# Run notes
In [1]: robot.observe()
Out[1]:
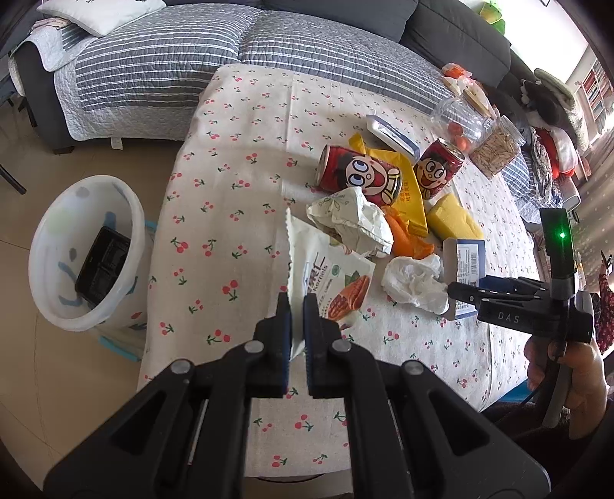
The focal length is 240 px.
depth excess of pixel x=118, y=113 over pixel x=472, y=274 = 19.8 centimeters
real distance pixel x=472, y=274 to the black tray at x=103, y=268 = 51.0 centimeters
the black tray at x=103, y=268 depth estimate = 27.6 centimeters
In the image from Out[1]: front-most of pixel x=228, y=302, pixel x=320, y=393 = Pixel x=320, y=393
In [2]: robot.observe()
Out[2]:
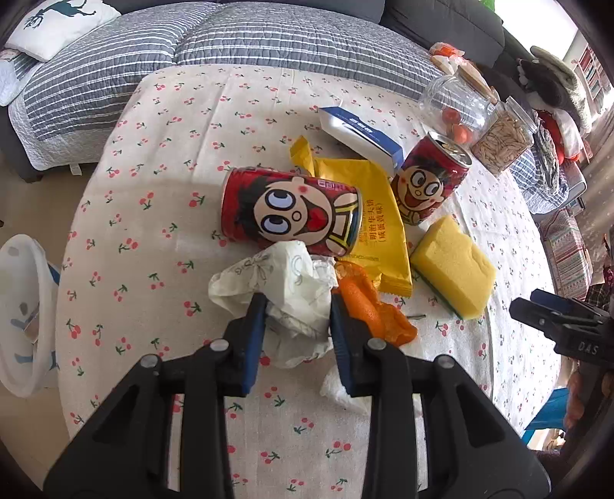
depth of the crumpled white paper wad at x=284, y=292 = 10.6 centimeters
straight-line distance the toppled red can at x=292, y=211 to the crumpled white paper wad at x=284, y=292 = 5.0 centimeters
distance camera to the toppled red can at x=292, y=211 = 13.5 centimeters
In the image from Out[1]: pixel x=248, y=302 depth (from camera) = 18.8 centimeters
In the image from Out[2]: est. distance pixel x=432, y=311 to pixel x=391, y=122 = 26.1 centimeters
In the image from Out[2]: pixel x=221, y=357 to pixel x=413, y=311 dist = 16.4 centimeters
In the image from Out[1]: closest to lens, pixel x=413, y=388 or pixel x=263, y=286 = Pixel x=413, y=388
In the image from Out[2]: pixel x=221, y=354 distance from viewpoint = 7.2 centimeters
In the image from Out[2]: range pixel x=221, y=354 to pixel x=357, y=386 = 4.7 centimeters
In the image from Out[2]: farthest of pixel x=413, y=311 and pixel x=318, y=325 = Pixel x=413, y=311
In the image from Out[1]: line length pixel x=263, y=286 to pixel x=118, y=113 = 61.6 centimeters
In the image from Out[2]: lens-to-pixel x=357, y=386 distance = 6.4 centimeters
